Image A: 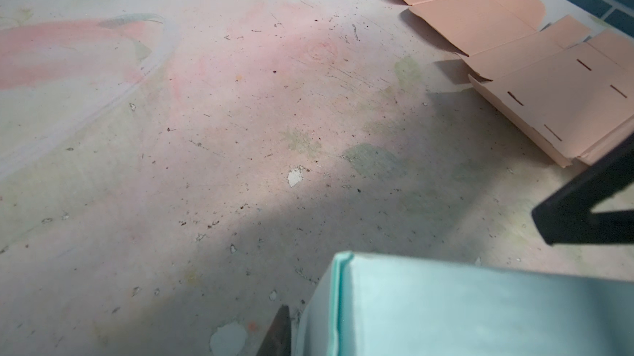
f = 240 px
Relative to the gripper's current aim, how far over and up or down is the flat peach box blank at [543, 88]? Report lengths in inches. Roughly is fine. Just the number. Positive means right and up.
(+10, +2)

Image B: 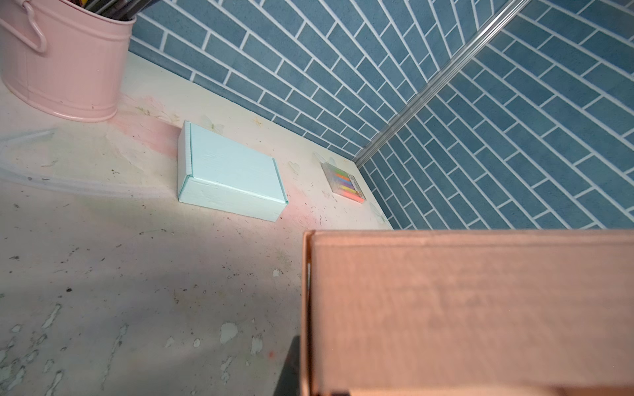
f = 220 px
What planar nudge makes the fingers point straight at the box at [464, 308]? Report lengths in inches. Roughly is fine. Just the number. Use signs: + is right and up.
(+1, +2)

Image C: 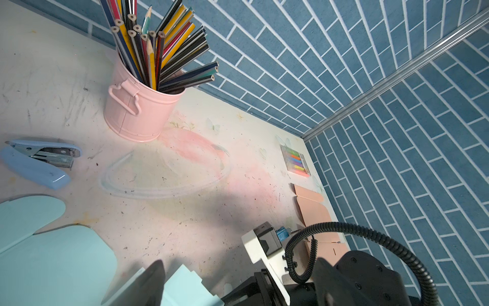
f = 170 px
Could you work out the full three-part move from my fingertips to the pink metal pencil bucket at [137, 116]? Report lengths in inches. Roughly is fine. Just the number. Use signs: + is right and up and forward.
(-6, +1, +8)

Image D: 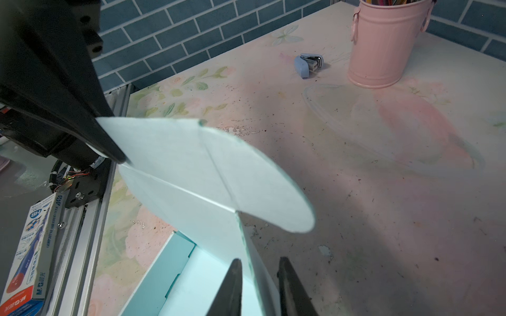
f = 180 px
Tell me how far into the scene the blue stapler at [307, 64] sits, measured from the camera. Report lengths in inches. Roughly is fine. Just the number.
14

